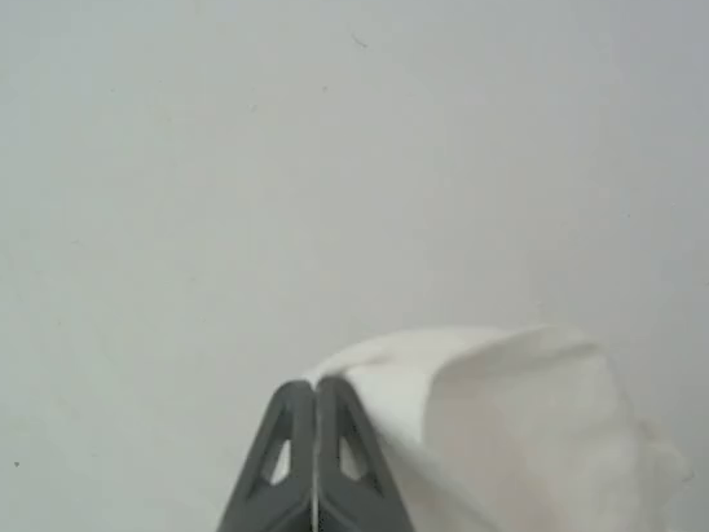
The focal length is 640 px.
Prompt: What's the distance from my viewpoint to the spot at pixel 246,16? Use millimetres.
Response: It's roughly 383 millimetres from the lens.

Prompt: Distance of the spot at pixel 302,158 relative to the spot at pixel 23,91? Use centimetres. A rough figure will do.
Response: Close to 19 centimetres.

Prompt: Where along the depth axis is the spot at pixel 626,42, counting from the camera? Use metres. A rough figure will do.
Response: Around 0.35 metres.

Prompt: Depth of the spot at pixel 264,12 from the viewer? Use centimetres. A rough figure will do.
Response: It's 38 centimetres away.

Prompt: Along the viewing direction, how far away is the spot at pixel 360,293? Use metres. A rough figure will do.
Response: Looks like 0.46 metres.

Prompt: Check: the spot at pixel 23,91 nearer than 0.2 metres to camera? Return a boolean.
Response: false

